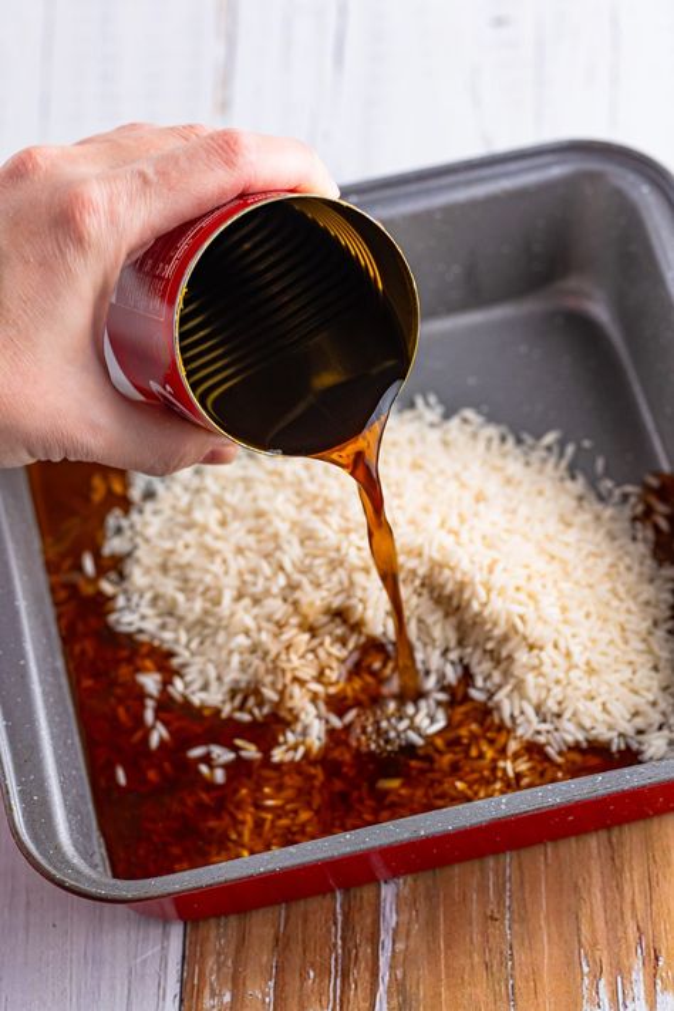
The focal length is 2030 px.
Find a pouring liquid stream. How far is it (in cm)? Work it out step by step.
Location: (378, 532)
Edges: (390, 390), (410, 700)
Size in the image = √((410 - 390)² + (700 - 390)²) = 311 px
Actual size ≈ 9.3 cm
Depth = focal length × actual size / size in the image = 2030 × 9.3 / 311 = 60.7 cm
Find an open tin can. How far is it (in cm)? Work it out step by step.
Location: (266, 322)
Edges: (104, 336), (417, 310)
Size in the image = √((417 - 104)² + (336 - 310)²) = 314 px
Actual size ≈ 8.7 cm
Depth = focal length × actual size / size in the image = 2030 × 8.7 / 314 = 56.2 cm
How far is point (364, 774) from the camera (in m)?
0.63
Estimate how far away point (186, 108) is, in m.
0.80
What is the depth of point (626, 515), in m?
0.68
